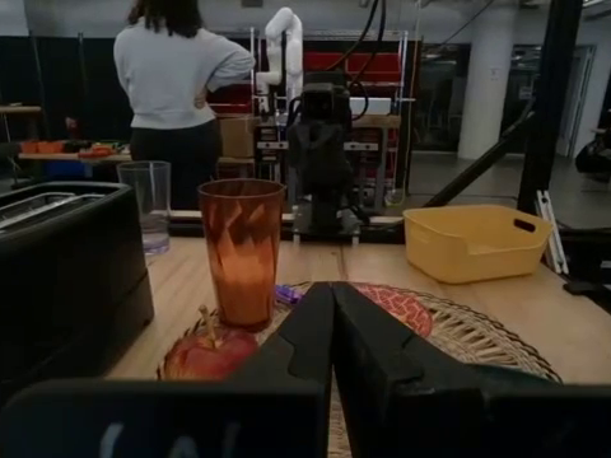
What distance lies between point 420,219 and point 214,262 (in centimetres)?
38.0

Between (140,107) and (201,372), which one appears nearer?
(201,372)

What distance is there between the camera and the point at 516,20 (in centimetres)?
502.1

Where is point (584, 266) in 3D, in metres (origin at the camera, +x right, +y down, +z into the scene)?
(0.496, 0.067, 0.733)

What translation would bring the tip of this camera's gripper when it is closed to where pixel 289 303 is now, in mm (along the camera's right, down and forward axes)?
(-28, 72, 400)

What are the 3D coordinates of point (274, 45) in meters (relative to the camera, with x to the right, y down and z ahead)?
(-0.193, -1.128, 2.529)

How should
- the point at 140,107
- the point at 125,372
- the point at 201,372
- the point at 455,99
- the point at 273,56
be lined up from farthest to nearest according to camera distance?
the point at 455,99 > the point at 273,56 > the point at 140,107 > the point at 125,372 > the point at 201,372

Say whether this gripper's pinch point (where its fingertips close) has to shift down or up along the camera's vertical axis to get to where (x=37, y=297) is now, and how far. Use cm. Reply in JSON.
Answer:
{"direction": "down", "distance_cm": 3.2}

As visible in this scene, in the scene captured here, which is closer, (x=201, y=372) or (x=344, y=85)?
(x=201, y=372)

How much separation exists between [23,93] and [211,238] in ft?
16.104

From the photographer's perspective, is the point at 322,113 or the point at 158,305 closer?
the point at 158,305

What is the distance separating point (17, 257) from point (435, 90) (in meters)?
5.625

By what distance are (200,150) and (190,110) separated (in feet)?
0.721

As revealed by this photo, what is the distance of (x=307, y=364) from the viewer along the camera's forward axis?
6.3cm

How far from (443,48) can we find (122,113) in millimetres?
3864

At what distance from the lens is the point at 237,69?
6.759 ft

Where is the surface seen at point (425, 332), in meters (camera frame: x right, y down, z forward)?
(0.103, 0.089, 0.355)

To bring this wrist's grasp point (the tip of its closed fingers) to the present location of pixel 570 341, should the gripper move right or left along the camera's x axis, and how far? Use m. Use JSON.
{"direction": "right", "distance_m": 0.283}

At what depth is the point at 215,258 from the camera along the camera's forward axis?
42.7 cm

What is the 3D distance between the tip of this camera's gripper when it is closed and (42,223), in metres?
0.304

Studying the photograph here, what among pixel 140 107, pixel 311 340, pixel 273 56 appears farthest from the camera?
pixel 273 56

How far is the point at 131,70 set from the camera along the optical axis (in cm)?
201.4

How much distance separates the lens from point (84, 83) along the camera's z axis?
4.146 metres

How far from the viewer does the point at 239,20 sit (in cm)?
486.9

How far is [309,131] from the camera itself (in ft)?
1.935

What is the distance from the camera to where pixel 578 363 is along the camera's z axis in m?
0.413

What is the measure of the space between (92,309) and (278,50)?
2.461 metres
